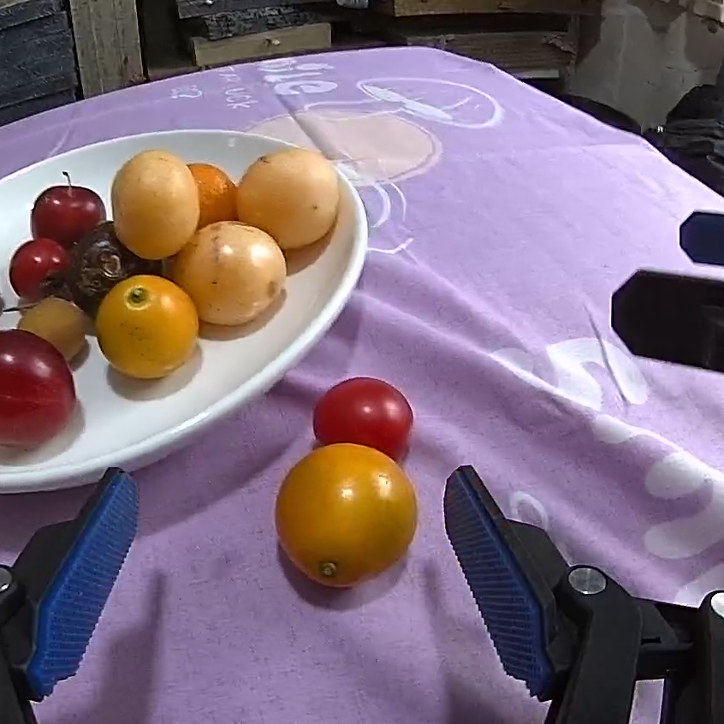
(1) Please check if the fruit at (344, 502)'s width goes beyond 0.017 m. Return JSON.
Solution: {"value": true}
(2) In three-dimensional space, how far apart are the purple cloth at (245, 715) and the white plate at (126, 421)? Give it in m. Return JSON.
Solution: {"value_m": 0.107}
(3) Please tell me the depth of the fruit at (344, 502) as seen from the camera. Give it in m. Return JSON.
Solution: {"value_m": 0.124}
